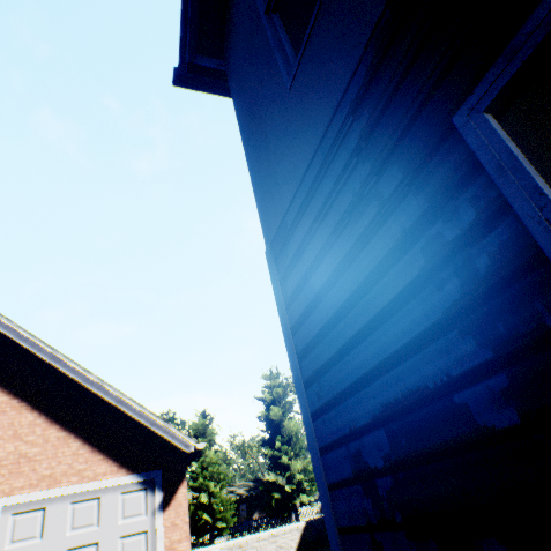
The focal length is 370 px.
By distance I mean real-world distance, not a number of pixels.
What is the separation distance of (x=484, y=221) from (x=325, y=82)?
1.71 meters

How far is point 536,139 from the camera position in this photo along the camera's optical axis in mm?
2641

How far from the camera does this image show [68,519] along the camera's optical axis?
8.41 metres

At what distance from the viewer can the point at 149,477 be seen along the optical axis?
9.29 m

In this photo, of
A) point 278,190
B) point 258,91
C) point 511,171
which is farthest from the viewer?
point 258,91

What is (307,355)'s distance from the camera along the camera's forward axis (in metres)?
2.74

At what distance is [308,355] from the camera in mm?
2726

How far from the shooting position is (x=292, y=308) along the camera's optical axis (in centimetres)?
302

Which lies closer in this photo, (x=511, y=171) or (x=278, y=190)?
(x=511, y=171)

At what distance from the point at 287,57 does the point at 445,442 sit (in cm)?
327

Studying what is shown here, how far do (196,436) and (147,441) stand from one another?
2526 cm

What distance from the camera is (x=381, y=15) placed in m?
2.01

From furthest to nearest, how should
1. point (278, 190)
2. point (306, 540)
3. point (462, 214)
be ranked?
point (306, 540) > point (278, 190) > point (462, 214)

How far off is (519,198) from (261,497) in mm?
61718

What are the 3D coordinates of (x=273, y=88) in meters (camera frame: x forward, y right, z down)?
(3.54, -0.01, -1.76)

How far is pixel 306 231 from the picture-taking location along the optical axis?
2.81 m

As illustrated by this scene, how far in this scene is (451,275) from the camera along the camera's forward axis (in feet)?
5.00

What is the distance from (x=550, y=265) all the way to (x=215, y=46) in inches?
221

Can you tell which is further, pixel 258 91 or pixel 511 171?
pixel 258 91

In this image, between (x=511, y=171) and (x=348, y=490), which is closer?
(x=511, y=171)

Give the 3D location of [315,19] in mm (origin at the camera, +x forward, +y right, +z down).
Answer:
(2739, 304, -1866)

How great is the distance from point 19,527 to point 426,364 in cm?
1033

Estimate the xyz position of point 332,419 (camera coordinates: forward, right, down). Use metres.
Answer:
(2.39, 0.38, 0.95)
